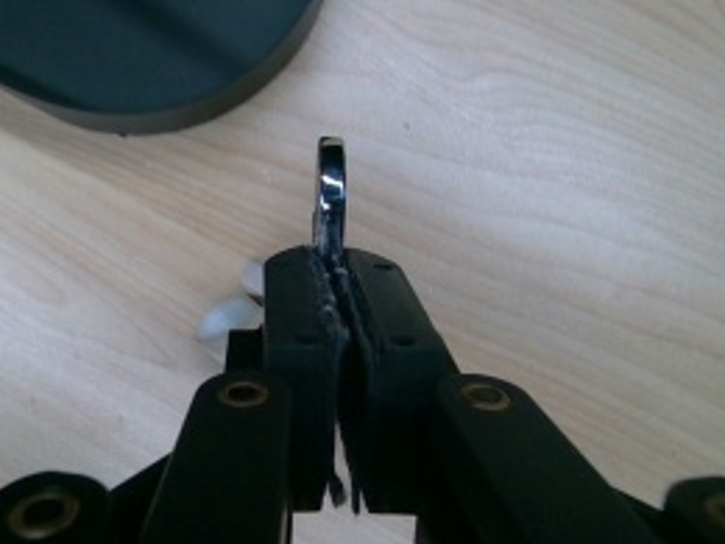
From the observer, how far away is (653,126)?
252 millimetres

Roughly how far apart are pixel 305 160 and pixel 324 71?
3.6cm

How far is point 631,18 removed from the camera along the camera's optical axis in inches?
9.92

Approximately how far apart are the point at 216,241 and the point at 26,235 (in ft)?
0.243

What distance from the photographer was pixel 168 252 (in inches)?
8.91

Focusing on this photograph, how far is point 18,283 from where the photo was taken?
218 mm

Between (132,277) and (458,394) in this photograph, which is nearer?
(458,394)

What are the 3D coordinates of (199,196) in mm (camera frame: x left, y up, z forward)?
(63, 29, 228)

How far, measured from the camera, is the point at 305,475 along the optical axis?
79 mm

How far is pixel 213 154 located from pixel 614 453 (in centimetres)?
19.2

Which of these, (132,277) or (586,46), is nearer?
(132,277)

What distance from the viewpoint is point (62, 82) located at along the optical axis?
0.221 meters

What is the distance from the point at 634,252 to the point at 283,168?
0.139 m

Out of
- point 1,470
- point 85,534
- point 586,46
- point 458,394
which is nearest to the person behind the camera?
point 85,534

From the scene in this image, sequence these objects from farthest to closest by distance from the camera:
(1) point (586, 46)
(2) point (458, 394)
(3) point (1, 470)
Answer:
(1) point (586, 46) → (3) point (1, 470) → (2) point (458, 394)

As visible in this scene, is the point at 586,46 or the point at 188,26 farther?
the point at 586,46

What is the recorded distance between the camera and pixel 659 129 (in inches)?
9.92

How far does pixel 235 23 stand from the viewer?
0.231 meters

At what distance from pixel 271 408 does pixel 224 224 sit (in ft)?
0.554

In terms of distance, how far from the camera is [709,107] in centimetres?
25.5

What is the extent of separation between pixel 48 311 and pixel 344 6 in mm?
165

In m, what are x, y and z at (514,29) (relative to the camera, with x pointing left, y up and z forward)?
(-0.058, 0.094, 0.246)

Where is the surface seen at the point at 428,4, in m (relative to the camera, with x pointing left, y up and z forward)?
(-0.024, 0.104, 0.242)
